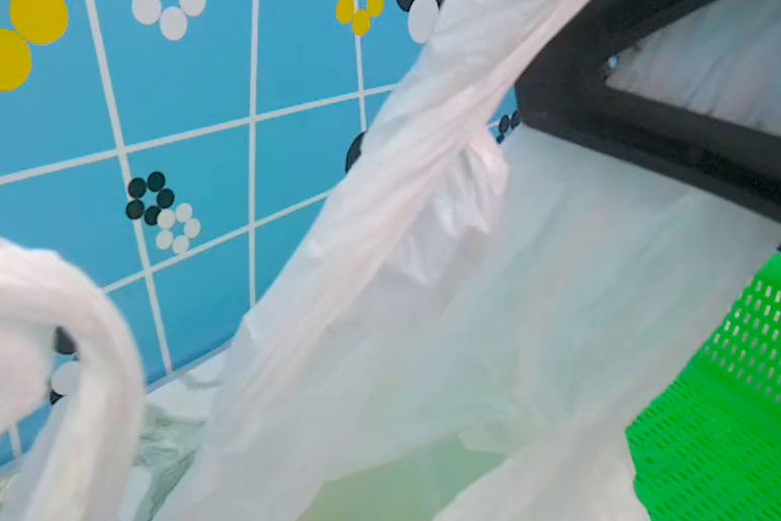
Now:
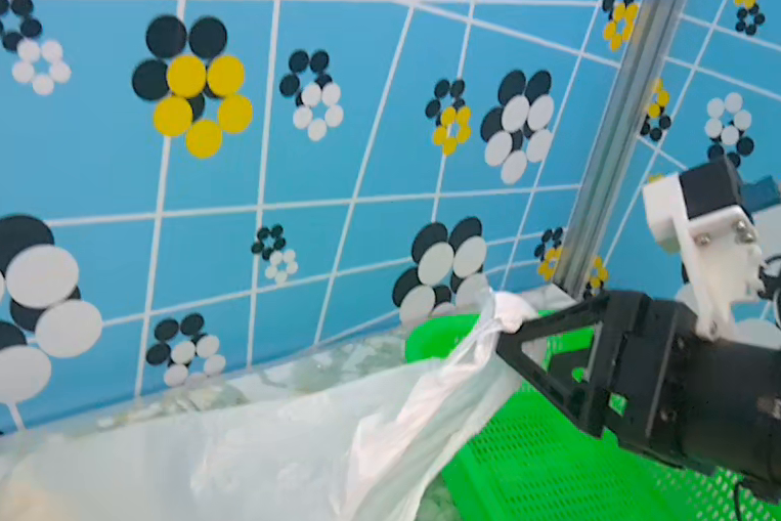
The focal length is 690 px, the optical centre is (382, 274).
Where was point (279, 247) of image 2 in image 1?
[167, 202]
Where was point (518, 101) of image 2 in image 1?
out of view
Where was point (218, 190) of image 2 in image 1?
[50, 137]
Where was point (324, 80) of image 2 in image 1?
out of view
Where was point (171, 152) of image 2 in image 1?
out of view
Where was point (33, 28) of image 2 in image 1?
out of view
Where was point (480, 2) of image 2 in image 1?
out of view
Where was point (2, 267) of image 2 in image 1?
out of view
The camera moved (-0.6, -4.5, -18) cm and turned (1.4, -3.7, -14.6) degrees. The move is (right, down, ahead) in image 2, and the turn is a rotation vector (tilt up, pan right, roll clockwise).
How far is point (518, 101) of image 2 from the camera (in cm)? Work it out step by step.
Same point in image 1: out of view, so can't triangulate
Estimated depth ~ 79.8 cm
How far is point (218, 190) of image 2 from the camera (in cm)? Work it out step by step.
Same point in image 1: (50, 137)
Lens distortion: small, but non-square pixels can throw off triangulation
Estimated depth ~ 63.0 cm
